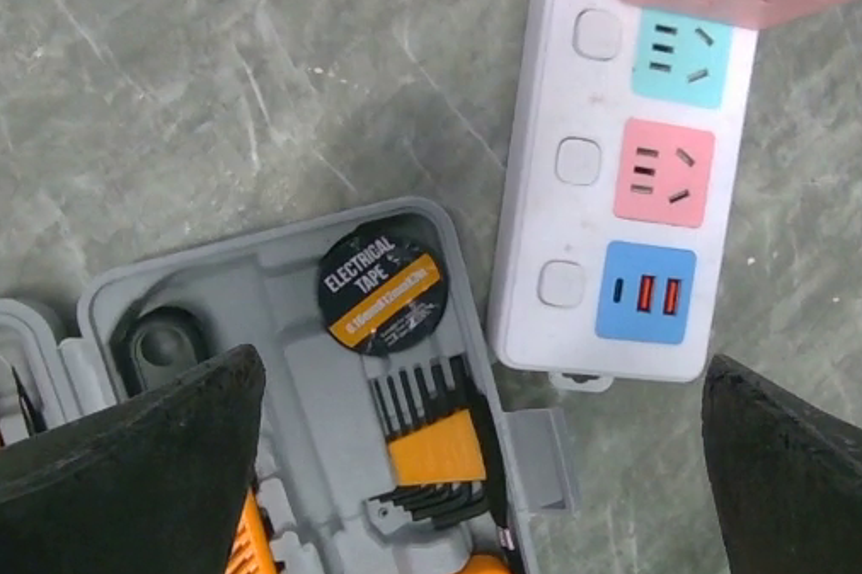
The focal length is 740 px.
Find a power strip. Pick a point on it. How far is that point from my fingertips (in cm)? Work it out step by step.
Where the fingertips would meet: at (482, 367), depth ~ 14.9 cm
Power strip: at (637, 72), depth ~ 24.8 cm
Forward = object depth - fingertip depth = 24.8 - 14.9 = 9.9 cm
Right of the fingertips ~ 4.8 cm
Down from the fingertips ~ -8.8 cm
Straight-line distance = sqrt(forward**2 + right**2 + down**2) = sqrt(9.9**2 + 4.8**2 + (-8.8)**2) = 14.1 cm
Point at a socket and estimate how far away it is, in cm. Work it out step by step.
Pixel: (661, 186)
Opposite edges: (658, 222), (671, 125)
Size in pixels = sqrt((671 - 658)**2 + (222 - 125)**2) = 98 px
Actual size ~ 3.3 cm
Depth = focal length * actual size / size in pixels = 740 * 3.3 / 98 = 24.9 cm
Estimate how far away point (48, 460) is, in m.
0.087
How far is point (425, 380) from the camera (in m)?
0.264
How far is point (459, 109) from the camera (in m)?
0.267
